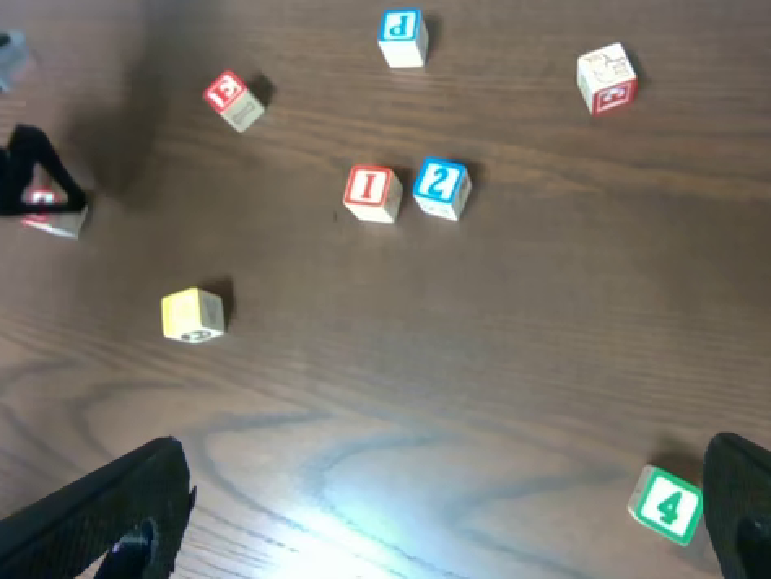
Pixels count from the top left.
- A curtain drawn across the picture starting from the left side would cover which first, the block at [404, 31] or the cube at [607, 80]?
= the block
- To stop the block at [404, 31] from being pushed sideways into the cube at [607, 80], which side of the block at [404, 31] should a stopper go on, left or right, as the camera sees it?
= right
